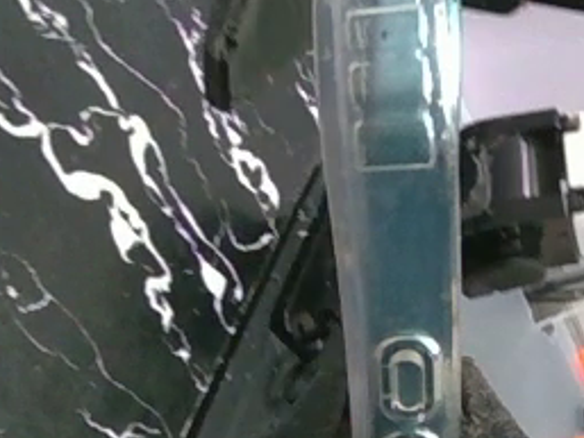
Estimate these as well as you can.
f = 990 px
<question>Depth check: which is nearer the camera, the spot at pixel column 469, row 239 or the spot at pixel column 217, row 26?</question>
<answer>spot at pixel column 217, row 26</answer>
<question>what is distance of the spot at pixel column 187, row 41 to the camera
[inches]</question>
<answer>19.9</answer>
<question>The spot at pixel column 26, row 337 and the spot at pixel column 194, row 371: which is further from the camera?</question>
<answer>spot at pixel column 194, row 371</answer>
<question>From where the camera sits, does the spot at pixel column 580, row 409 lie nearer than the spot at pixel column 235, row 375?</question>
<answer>no</answer>
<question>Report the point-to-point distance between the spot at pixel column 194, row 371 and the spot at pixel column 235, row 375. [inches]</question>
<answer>1.2</answer>
